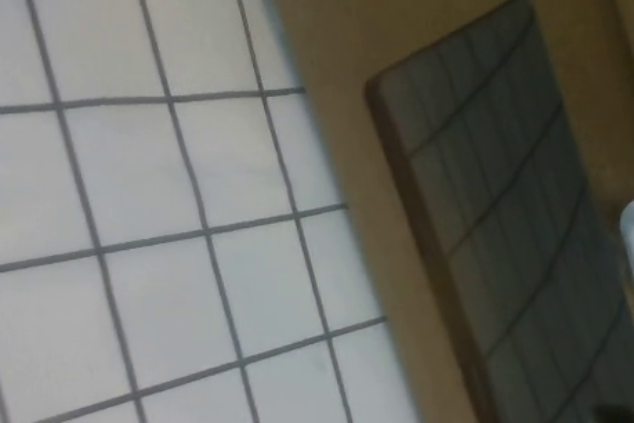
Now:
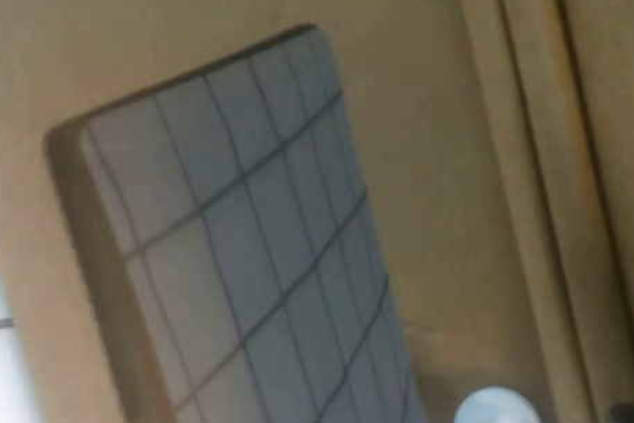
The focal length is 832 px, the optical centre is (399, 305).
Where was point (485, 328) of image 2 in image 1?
out of view
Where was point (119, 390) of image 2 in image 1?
[414, 238]
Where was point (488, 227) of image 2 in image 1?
[632, 101]
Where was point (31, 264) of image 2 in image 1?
[356, 166]
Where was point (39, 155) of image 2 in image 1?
[359, 97]
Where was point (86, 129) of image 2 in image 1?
[385, 78]
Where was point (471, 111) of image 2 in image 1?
[618, 34]
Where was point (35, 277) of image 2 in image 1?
[359, 174]
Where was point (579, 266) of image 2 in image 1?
out of view
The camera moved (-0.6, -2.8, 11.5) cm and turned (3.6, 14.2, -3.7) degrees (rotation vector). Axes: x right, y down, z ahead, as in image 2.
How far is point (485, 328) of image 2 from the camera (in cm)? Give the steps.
Same point in image 1: out of view, so can't triangulate
Depth by eye ≈ 14.3 cm
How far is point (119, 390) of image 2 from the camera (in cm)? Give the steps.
Same point in image 1: (414, 238)
Lens distortion: small
Without the rotation = (414, 238) rotated by (-3.6, -14.2, 3.7) degrees = (207, 284)
Parallax in y = 284 − 390 = -106 px
Pixels from centre = 284 − 305 = -21 px
Depth = (focal length × move down − pixels from centre × move ahead) ÷ parallax = (832 × (-2.8) − (-21) × 11.5) ÷ (-106) = (-2329.6 − (-241.5)) ÷ (-106) = -2088.1 ÷ (-106) = 19.7 cm
